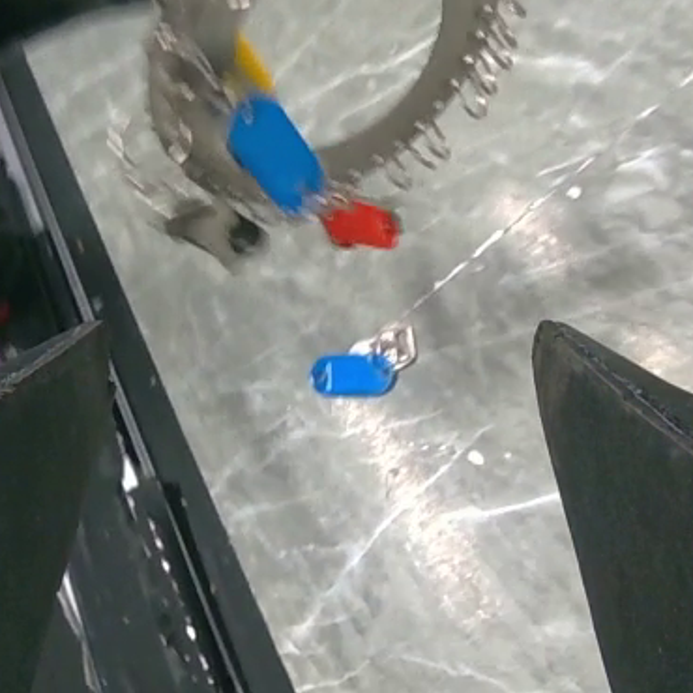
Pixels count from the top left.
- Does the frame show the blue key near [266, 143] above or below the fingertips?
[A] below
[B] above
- B
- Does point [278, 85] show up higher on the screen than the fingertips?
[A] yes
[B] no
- A
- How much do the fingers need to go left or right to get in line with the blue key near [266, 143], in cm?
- 1.8cm left
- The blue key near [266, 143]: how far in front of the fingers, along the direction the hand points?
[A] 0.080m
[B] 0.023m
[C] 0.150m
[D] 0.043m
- A
